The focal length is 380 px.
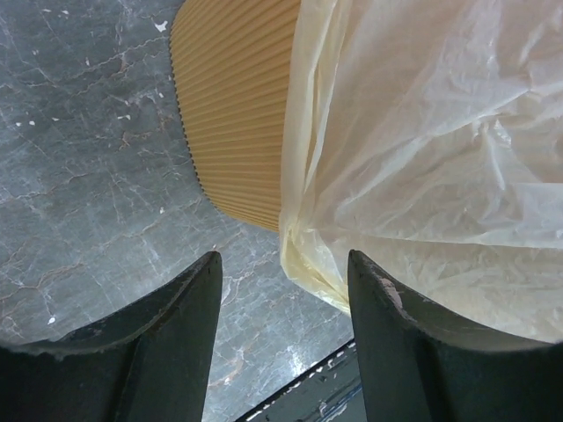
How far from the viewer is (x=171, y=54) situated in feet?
0.95

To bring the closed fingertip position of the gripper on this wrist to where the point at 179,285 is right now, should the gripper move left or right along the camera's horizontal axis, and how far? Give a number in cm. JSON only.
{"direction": "left", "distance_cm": 3.0}

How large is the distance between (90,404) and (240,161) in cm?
20.1

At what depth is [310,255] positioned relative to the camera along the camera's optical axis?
0.18 meters

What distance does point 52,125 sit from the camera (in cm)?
25.2

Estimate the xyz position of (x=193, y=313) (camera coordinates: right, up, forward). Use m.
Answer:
(-0.024, -0.028, 0.102)

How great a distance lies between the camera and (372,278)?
112 millimetres

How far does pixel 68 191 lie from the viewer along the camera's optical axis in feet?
0.85

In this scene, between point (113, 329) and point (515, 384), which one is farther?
point (113, 329)

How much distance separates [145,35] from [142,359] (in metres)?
0.28

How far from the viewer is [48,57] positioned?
0.815 feet

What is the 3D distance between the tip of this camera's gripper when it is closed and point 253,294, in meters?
0.22

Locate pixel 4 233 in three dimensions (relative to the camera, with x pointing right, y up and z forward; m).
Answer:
(-0.174, -0.014, 0.241)

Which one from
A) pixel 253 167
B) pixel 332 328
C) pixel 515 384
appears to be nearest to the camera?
pixel 515 384

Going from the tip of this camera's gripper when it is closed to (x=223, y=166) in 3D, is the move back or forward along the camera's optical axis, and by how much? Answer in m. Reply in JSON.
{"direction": "forward", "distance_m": 0.119}

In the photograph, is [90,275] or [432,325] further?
[90,275]

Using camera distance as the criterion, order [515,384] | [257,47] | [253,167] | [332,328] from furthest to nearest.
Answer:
1. [332,328]
2. [253,167]
3. [257,47]
4. [515,384]

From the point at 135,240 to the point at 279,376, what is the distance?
0.679ft

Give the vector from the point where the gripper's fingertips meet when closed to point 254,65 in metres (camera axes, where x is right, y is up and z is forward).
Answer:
(-0.014, 0.093, 0.044)

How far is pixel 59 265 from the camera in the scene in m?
0.26

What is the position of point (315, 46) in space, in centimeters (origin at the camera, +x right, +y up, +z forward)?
(1.3, 6.2, 14.2)

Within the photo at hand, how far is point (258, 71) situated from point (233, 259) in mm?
193

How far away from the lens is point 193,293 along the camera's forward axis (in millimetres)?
104

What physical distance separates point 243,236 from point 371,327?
0.820ft

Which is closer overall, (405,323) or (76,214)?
(405,323)

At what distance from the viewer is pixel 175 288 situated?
0.344ft
